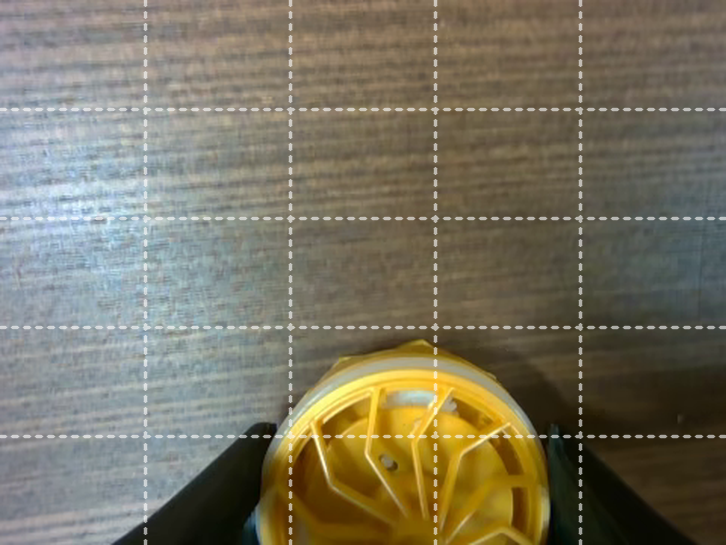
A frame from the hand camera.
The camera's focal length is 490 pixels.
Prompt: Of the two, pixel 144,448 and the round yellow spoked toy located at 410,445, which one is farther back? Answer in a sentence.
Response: Pixel 144,448 is deeper.

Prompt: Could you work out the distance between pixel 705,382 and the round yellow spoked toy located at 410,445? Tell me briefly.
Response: Somewhere around 2.8 inches.

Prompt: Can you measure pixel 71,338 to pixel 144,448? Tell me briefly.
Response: ~1.1 inches

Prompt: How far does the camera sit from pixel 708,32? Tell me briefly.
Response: 3.8 inches from the camera.

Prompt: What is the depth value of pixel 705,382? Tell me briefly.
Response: 4.1 inches from the camera.

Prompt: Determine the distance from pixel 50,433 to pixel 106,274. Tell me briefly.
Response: Looks like 1.4 inches.

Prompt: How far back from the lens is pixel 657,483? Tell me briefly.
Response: Looks like 4.1 inches.

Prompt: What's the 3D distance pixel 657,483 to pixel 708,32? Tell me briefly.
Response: Best guess: 4.0 inches.

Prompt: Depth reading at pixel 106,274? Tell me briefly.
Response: Roughly 4.1 inches.

